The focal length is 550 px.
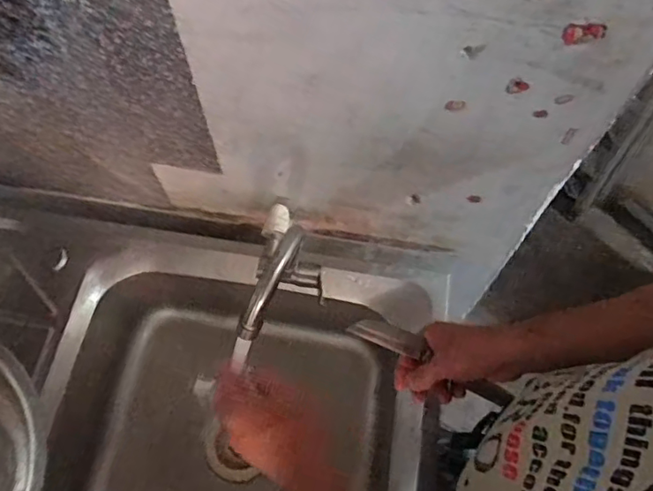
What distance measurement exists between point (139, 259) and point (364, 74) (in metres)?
0.445

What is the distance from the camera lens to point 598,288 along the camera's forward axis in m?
1.823

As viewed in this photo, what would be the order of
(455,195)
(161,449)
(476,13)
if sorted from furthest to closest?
(161,449)
(455,195)
(476,13)

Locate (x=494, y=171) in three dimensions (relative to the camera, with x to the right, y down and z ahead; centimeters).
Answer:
(17.7, -7.7, 58.1)

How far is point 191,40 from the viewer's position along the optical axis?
475 millimetres

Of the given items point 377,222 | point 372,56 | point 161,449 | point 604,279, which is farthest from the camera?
point 604,279

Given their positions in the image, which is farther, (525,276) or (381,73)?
(525,276)

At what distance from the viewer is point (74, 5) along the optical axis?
0.463 meters

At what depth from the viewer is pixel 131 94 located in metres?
0.561

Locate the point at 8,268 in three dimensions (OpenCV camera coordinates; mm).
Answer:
(-445, 31, 773)

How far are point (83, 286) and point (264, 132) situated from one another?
370 mm

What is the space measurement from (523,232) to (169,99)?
17.46 inches

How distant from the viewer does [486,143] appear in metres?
0.541

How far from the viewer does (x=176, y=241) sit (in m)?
0.766

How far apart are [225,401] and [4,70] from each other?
0.363 m

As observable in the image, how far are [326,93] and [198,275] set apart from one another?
373 millimetres

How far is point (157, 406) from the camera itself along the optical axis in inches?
33.71

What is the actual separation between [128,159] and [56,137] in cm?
8.7

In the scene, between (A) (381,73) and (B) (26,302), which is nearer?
(A) (381,73)

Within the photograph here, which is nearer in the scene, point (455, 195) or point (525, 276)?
point (455, 195)

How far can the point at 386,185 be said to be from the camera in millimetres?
641

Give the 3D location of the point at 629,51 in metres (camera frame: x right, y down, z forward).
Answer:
(0.230, -0.147, 0.419)

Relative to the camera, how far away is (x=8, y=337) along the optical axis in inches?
28.49
